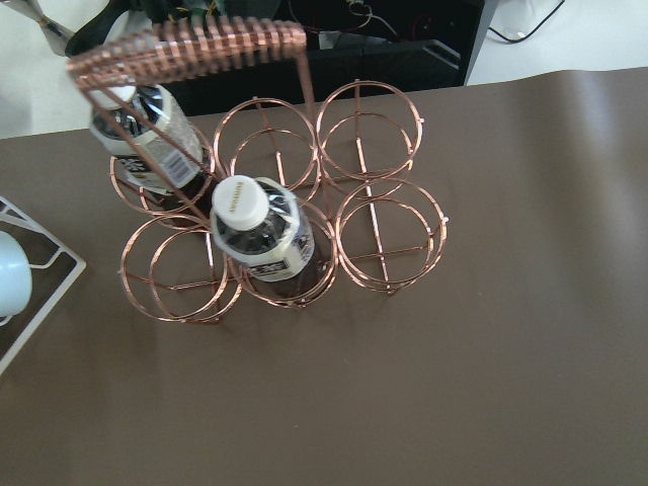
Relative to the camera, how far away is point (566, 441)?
0.437 meters

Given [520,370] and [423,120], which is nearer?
[520,370]

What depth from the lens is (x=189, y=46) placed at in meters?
0.212

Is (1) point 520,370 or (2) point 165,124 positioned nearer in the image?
(2) point 165,124

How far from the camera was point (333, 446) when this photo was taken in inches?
17.29

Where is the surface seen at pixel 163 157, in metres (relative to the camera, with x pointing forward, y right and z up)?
(0.334, -0.114, 0.063)

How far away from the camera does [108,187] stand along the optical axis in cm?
48.8

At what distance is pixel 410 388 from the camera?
17.64 inches

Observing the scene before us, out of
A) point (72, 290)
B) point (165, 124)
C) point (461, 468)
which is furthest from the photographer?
point (72, 290)

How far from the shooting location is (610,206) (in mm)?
479

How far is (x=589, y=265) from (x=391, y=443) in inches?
10.31

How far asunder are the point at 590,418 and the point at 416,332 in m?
0.180

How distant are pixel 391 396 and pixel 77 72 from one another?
1.203 ft

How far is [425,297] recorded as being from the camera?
46.4cm

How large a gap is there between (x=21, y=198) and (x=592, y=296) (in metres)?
0.586

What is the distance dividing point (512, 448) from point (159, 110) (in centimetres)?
41.7

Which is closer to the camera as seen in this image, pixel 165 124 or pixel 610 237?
pixel 165 124

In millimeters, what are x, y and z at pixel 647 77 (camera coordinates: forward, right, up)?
(505, 349, 182)

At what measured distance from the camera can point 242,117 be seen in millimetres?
498

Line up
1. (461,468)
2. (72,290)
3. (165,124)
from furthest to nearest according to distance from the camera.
(72,290), (461,468), (165,124)

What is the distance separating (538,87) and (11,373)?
60.9 centimetres

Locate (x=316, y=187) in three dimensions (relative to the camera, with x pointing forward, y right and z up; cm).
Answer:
(47.8, -0.8, 5.9)

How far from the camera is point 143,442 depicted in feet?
1.449
